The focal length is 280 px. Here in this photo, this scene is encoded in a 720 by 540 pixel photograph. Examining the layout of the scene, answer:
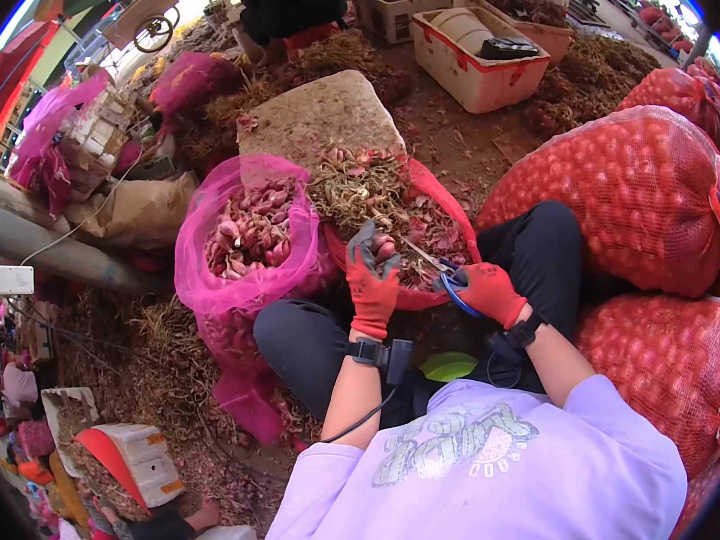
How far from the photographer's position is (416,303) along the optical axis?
538mm

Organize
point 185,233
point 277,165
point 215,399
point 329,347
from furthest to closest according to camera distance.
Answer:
1. point 215,399
2. point 277,165
3. point 185,233
4. point 329,347

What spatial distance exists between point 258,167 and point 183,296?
16.72 inches

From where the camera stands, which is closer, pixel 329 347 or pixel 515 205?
pixel 329 347

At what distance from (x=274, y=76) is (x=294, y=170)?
111.2cm

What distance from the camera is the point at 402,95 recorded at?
101.0 cm

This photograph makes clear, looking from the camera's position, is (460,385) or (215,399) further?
(215,399)

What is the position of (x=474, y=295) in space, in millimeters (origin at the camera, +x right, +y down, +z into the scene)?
(171, 39, 388)

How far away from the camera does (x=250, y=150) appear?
2.436 feet

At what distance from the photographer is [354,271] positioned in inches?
16.03

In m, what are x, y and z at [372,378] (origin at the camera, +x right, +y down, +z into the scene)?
(0.018, 0.160, 0.385)

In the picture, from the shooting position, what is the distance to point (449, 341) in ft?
2.816

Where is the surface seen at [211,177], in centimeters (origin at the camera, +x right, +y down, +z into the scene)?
(-34.4, -21.3, 54.7)

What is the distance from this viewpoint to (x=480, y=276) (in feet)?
1.276

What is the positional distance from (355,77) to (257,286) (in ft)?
2.399

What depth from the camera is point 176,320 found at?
873mm

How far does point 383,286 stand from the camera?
15.81 inches

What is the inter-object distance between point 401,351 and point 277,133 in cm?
69.6

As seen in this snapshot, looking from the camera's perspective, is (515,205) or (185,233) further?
(515,205)

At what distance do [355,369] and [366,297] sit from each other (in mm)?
107

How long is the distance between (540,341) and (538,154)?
49.0 centimetres

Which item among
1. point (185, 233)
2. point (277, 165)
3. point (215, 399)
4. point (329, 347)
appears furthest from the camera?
point (215, 399)

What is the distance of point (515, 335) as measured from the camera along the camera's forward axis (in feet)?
1.153
